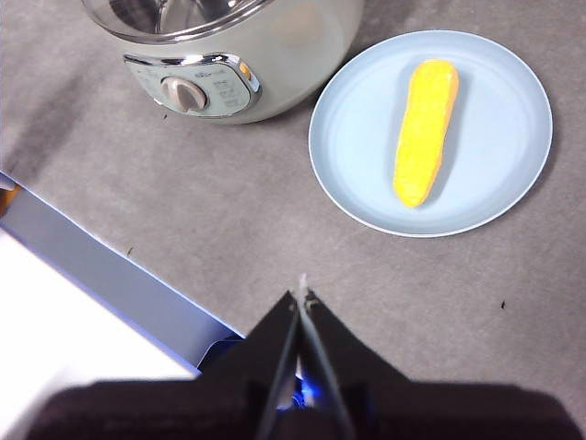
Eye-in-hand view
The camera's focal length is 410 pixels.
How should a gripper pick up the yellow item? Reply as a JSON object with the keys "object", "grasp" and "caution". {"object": "yellow corn cob", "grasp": "close the fingers across its narrow width near the middle", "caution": "avoid pressing down on or catching the plate beneath it"}
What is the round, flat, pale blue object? A plate
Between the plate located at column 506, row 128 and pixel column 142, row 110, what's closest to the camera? the plate located at column 506, row 128
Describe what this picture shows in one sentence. A dark gripper is over a grey-brown surface, with a yellow toy corn cob on a pale blue plate and a light-colored electric pot with a control knob nearby.
